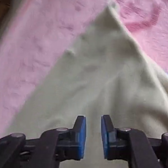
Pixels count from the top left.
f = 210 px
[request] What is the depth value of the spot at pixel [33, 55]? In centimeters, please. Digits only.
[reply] 30.0
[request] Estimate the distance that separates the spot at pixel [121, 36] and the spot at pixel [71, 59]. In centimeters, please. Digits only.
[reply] 6.7
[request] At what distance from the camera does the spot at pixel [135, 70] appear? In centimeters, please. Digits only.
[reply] 17.0
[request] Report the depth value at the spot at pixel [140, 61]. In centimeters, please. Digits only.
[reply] 16.9
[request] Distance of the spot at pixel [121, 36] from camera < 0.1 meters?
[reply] No.
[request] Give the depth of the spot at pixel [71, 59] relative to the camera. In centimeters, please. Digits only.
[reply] 23.3
